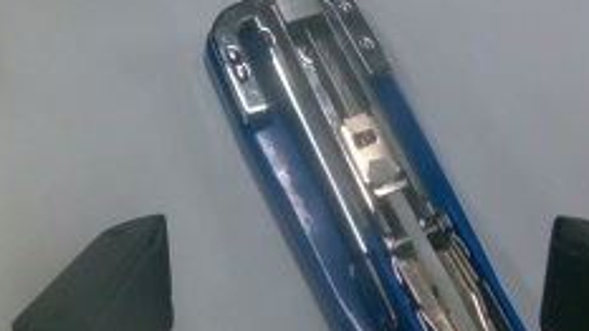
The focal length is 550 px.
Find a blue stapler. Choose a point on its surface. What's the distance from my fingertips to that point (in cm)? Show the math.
Where the fingertips would meet: pixel (351, 246), depth ≈ 11.2 cm
Blue stapler: pixel (340, 155), depth ≈ 15.6 cm
Ahead = object depth − fingertip depth = 15.6 − 11.2 = 4.4 cm
Right of the fingertips ≈ 0.0 cm
Down from the fingertips ≈ -2.3 cm
Total distance = √(ahead² + right² + down²) = √(4.4² + 0.0² + (-2.3)²) = 5.0 cm
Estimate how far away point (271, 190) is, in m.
0.170
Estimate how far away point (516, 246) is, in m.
0.174
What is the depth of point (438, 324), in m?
0.132
